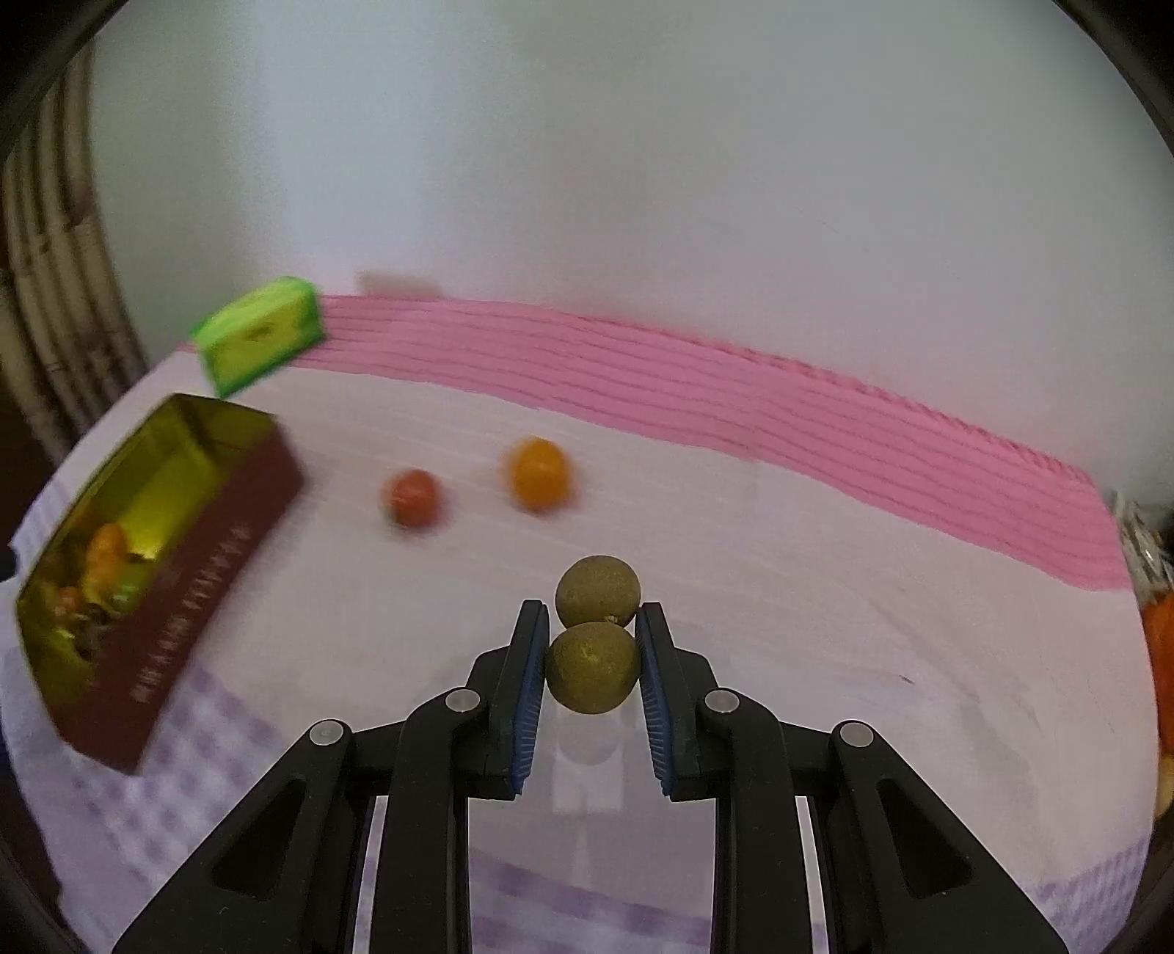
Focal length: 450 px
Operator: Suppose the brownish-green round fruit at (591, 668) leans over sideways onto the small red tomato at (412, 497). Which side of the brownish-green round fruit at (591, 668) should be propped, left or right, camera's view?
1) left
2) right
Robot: 1)
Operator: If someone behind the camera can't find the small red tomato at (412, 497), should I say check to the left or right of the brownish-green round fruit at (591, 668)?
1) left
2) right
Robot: 1)
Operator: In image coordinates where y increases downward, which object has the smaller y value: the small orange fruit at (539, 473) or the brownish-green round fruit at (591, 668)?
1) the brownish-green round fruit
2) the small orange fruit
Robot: 2)
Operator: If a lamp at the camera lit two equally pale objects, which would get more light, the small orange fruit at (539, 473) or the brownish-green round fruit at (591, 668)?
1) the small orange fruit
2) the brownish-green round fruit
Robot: 2)
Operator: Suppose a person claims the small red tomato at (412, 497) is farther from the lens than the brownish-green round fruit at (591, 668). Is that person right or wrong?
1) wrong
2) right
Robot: 2)
